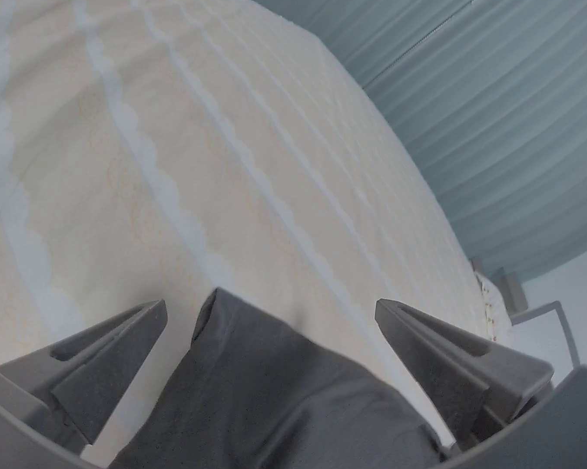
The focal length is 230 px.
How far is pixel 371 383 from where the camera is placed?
16.6cm

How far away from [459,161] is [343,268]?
1325 mm

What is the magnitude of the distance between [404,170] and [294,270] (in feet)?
2.100

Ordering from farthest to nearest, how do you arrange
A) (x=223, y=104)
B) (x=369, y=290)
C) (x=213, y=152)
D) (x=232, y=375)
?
(x=369, y=290) → (x=223, y=104) → (x=213, y=152) → (x=232, y=375)

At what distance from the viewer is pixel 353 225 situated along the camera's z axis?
0.253 metres

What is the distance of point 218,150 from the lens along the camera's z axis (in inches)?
6.00

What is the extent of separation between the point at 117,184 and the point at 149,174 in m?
0.020

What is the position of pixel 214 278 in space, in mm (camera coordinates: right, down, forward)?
(-42, 25, 119)

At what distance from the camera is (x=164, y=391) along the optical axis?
3.06 inches

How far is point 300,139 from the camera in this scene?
0.811ft

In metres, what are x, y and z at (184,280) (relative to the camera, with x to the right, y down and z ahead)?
(-0.054, 0.025, 0.107)

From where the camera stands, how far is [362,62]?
1.025 meters

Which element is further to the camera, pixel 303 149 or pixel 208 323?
pixel 303 149

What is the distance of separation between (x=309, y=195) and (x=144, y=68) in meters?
0.183

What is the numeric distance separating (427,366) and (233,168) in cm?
15.8

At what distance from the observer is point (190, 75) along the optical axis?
156 mm

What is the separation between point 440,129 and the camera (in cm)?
104.7

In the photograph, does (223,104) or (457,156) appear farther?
(457,156)

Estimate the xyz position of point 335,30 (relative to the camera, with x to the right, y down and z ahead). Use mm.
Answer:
(282, -1157, 976)

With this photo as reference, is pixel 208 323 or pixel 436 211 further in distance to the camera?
pixel 436 211

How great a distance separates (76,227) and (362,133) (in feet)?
1.714

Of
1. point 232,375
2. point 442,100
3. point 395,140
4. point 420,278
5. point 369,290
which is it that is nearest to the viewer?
point 232,375

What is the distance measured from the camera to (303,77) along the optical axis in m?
0.368
